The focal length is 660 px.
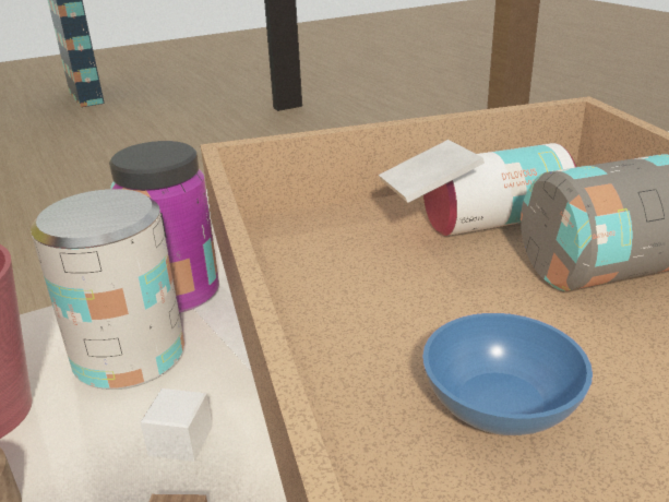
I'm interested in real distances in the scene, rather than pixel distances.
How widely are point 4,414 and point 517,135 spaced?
0.514m

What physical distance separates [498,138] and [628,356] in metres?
0.297

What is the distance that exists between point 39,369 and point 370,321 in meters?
0.226

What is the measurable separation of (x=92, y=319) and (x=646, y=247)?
369mm

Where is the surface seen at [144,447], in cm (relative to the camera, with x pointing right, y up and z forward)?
(-10.8, -11.2, 37.9)

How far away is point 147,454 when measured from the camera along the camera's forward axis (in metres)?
0.371

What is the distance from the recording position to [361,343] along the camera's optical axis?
1.478 feet

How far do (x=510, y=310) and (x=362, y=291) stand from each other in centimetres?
11.0

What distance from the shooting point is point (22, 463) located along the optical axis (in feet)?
1.223

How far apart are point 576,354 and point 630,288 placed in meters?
0.144

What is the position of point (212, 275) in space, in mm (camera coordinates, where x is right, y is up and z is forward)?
(-92, -18, 499)

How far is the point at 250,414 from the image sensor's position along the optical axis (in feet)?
1.311

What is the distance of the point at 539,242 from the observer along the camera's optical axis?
498 mm

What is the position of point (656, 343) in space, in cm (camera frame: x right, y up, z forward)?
(21.5, -6.2, 43.8)

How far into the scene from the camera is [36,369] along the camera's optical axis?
0.445 metres

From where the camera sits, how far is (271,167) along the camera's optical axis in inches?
23.99

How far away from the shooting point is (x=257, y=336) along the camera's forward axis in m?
0.350

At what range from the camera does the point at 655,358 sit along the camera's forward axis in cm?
42.4
